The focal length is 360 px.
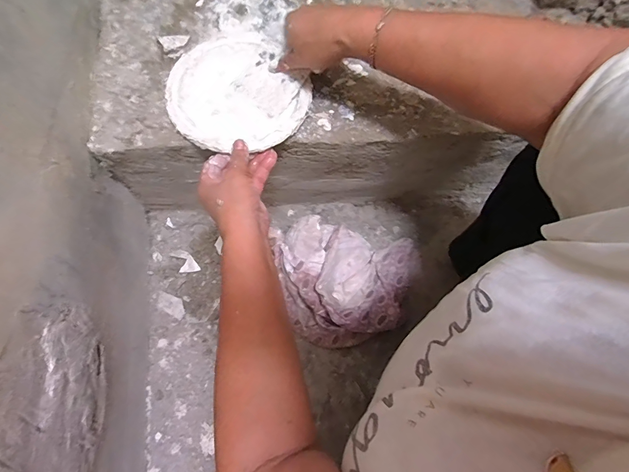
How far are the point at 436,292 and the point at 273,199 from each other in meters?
0.33

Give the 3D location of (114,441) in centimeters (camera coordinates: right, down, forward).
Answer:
(-24.8, 25.5, 42.4)

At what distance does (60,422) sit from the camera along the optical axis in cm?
31.6

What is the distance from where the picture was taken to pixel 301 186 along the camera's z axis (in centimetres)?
56.6

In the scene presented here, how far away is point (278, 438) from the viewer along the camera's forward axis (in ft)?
0.90

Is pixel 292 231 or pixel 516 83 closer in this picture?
pixel 516 83

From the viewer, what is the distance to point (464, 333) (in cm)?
27.1

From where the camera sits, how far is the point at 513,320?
0.824 feet

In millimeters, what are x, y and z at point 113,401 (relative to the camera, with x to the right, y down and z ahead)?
(-248, 202, 420)

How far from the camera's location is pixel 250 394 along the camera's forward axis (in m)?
0.29

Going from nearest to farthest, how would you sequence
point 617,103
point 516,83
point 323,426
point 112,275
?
point 617,103, point 516,83, point 112,275, point 323,426

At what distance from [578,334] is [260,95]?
389 millimetres

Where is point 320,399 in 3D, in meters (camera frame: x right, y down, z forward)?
(0.007, 0.257, 0.569)

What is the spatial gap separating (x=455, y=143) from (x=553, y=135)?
0.17 m

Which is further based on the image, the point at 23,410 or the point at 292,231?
the point at 292,231

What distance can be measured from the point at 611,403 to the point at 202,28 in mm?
555

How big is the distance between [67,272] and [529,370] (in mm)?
396

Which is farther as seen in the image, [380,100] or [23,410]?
[380,100]

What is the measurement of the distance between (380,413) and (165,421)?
0.42 metres

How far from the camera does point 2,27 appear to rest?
0.27m

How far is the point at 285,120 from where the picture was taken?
431mm

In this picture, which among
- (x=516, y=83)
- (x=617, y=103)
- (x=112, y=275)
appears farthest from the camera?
(x=112, y=275)

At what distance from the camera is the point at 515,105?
1.062 feet
